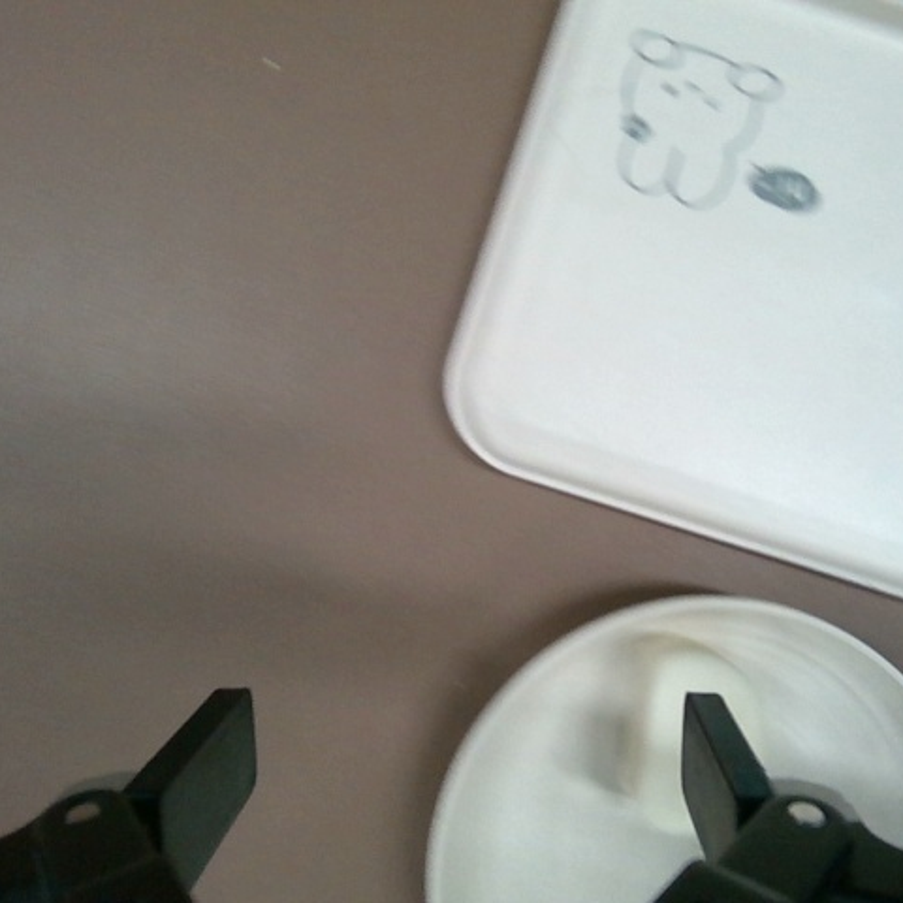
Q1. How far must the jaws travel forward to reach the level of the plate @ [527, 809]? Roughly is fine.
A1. 0.10 m

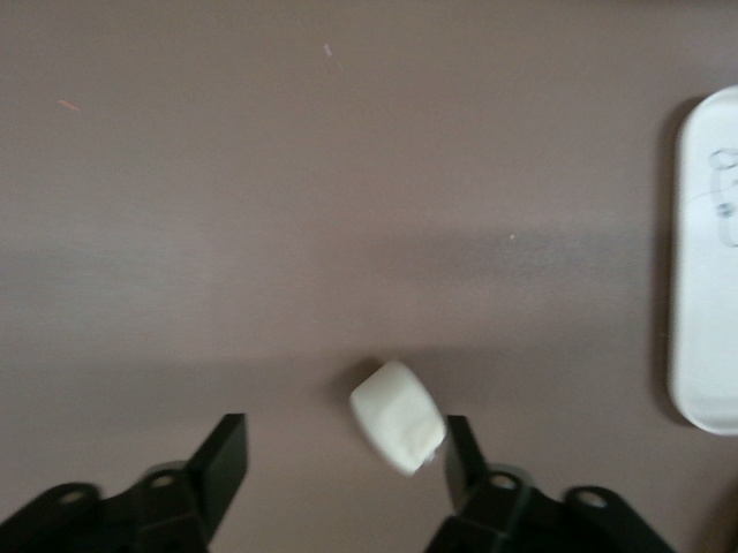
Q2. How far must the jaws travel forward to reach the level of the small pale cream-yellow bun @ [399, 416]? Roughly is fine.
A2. 0.09 m

